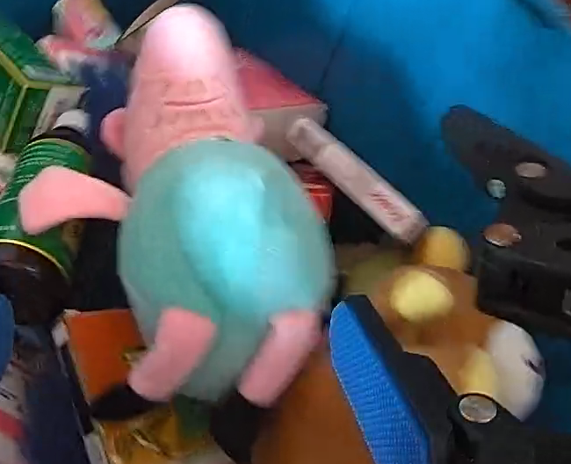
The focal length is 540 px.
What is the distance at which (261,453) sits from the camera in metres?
0.213

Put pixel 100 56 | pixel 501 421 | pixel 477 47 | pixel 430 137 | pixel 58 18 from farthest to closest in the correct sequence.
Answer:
pixel 58 18, pixel 100 56, pixel 430 137, pixel 477 47, pixel 501 421

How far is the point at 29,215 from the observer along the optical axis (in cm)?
23.0

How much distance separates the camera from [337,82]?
1.284ft

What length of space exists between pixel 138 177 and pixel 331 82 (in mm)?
200

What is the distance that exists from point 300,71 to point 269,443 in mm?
298

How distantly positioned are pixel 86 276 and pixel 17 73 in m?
0.150

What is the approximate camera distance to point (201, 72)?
0.818ft

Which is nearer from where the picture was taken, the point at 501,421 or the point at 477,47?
the point at 501,421

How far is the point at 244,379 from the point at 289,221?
0.200ft

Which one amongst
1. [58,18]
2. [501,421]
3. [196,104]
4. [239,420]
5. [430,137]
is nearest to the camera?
[501,421]

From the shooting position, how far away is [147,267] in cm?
20.1

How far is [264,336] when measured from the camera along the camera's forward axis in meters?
0.195

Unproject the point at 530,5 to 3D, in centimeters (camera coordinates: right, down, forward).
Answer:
(13.7, -11.2, 25.1)

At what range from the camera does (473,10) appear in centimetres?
28.0

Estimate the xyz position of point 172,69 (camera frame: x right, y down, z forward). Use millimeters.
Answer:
(-53, -78, 248)

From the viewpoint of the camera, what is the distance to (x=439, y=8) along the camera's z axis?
0.975 feet

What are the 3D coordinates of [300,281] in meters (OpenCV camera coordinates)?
(0.006, 0.018, 0.201)

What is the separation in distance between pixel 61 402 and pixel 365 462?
138mm

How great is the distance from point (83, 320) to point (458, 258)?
0.705 ft

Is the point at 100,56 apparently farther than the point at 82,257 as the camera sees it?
Yes

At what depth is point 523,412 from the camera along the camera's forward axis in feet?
0.772
